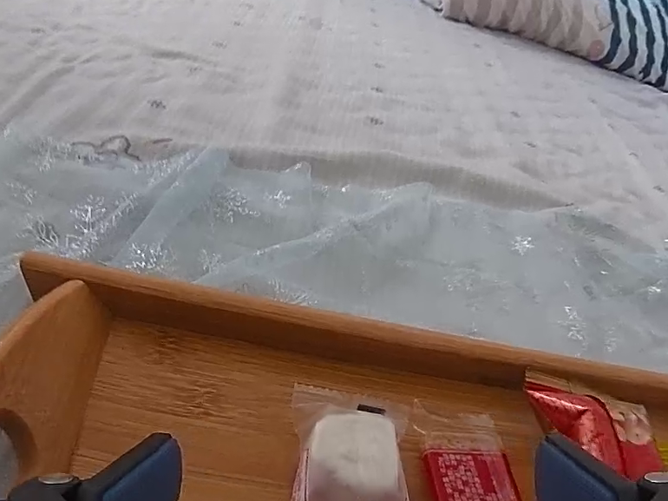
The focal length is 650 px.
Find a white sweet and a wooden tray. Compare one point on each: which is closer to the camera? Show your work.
White sweet: pixel (350, 458), depth ≈ 21.2 cm
Wooden tray: pixel (114, 355), depth ≈ 23.6 cm
Depths: 21.2 < 23.6
Closer to the camera: white sweet
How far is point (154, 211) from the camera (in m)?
0.309
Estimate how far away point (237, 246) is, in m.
0.314
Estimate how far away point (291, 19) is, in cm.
68.7
